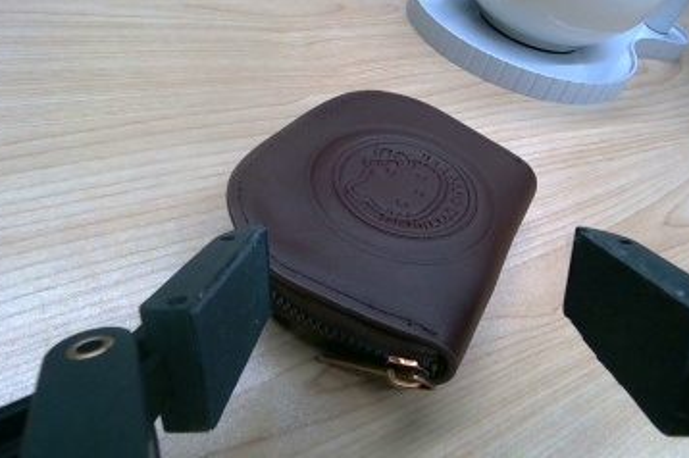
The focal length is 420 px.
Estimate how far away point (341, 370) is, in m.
0.126
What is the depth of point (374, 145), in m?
0.148
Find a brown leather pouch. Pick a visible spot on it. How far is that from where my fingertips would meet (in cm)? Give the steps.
Where the fingertips would meet: at (415, 255), depth ≈ 11.4 cm
Brown leather pouch: at (385, 193), depth ≈ 13.4 cm
Forward = object depth - fingertip depth = 13.4 - 11.4 = 2.0 cm
Right of the fingertips ≈ -0.8 cm
Down from the fingertips ≈ -1.8 cm
Total distance = sqrt(forward^2 + right^2 + down^2) = sqrt(2.0^2 + (-0.8)^2 + (-1.8)^2) = 2.8 cm
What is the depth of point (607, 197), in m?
0.209
